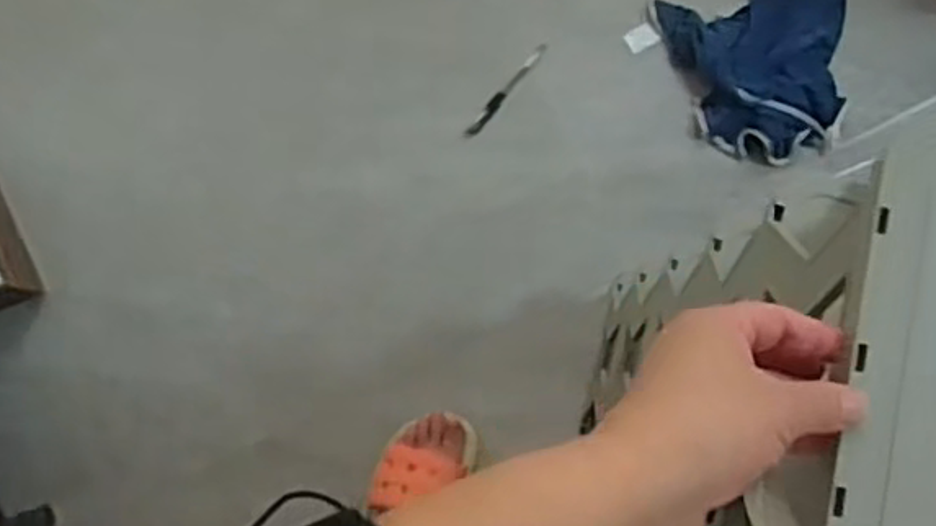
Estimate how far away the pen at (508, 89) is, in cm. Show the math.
Opposite edges: (544, 43), (467, 137)
Real span across the view: about 15.0 cm
Span in pixels = sqrt((544 - 467)^2 + (137 - 43)^2) = 122 px
Focal length: about 1030 px
Depth = focal length * real span / span in pixels = 1030 * 15.0 / 122 = 126.6 cm
